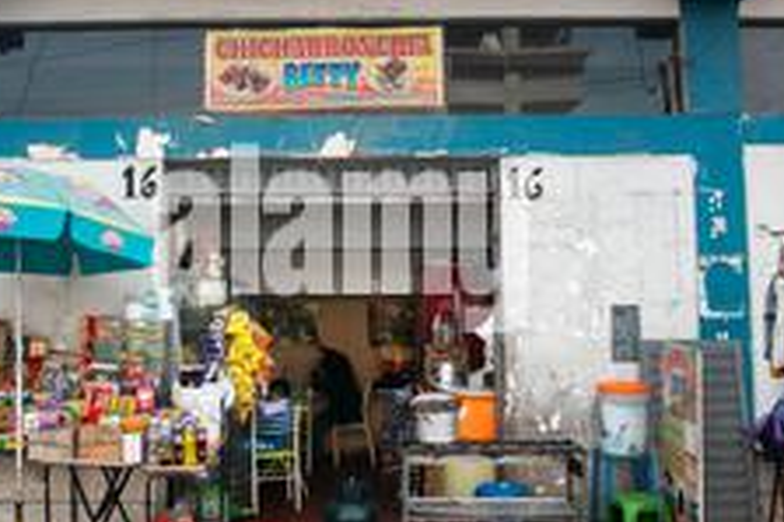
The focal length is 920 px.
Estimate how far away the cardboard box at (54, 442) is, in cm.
646.9
